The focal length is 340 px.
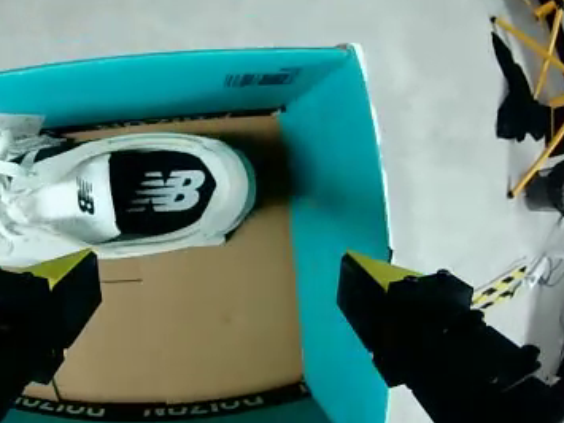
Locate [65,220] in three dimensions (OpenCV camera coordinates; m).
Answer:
(-0.127, 0.011, 0.172)

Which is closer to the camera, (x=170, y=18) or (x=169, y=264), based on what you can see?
(x=169, y=264)

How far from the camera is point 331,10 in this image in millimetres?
1136

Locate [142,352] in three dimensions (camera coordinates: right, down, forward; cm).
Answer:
(-12.2, 13.9, 27.9)

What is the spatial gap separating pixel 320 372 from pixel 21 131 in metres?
0.318

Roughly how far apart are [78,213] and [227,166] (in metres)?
0.095

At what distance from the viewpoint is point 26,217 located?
164mm

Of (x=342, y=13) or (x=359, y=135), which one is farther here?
(x=342, y=13)

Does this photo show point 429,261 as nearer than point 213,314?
No

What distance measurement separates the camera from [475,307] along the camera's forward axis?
4.683 ft

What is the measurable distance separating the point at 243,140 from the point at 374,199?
15.5 centimetres

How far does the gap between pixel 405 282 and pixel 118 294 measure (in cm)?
25.9

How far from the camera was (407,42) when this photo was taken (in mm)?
1240

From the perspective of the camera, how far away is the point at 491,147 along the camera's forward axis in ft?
4.601

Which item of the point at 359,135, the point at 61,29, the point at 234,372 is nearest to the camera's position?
the point at 359,135

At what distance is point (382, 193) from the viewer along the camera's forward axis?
6.43 inches

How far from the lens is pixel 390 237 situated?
6.48 inches

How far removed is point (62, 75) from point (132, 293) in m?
0.204

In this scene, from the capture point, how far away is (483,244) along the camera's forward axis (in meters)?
1.411

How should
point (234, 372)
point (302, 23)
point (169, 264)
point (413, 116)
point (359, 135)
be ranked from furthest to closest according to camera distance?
point (413, 116) → point (302, 23) → point (234, 372) → point (169, 264) → point (359, 135)

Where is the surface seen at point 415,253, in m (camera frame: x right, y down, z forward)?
(0.540, 0.189, 1.285)

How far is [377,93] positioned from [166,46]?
800 mm

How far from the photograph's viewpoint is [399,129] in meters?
1.234
